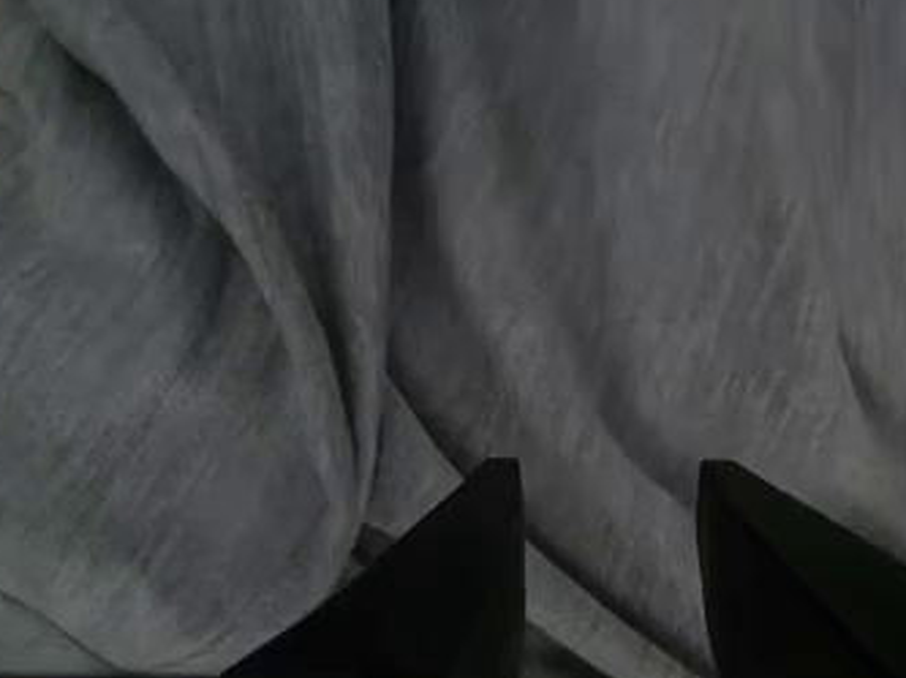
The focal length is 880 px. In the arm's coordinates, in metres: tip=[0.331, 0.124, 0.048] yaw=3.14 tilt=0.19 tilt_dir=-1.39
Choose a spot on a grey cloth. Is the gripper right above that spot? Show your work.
Grey cloth: at (817, 162)
Going straight down, the gripper lands at: (598, 402)
Gap right in the image ≈ 0.037 m
Gap up in the image ≈ 0.041 m
Image right, in the arm's axes = (cos(yaw), sin(yaw)) = (cos(3.14), sin(3.14)) = (-1.000, 0.002)
Image up, in the arm's axes = (-sin(yaw), cos(yaw)) = (-0.002, -1.000)
Move = gap right × image right + gap up × image up = 0.037 × (-1.000, 0.002) + 0.041 × (-0.002, -1.000) = (-0.037, -0.041) m
Target = tip + move = (0.331, 0.124) + (-0.037, -0.041) = (0.294, 0.083) m
Length of the move = √((-0.037)² + (-0.041)²) = 0.055 m
Lined up (within 0.02 m)? 0.055 ≥ 0.02, so no
